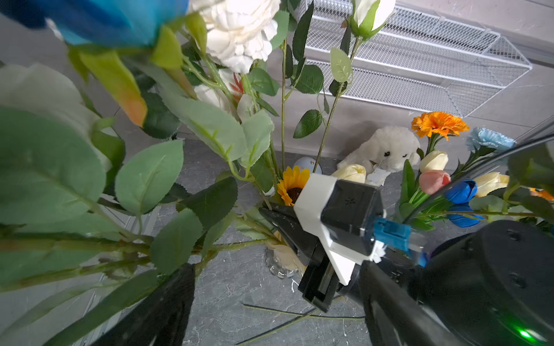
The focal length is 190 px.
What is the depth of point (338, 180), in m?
0.117
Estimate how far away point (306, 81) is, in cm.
29.1
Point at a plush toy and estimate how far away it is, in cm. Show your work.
Position in the image: (393, 144)
Opposite edges: (367, 141), (394, 172)
Apparent size = √((394 - 367)² + (172 - 141)²) = 41 px
Actual size ≈ 10.4 cm
Depth = focal length · actual size / apparent size = 190 · 10.4 / 41 = 48.2 cm
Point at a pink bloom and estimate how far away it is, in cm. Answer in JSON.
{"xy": [433, 179], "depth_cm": 28.8}
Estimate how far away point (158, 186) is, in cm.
10.3
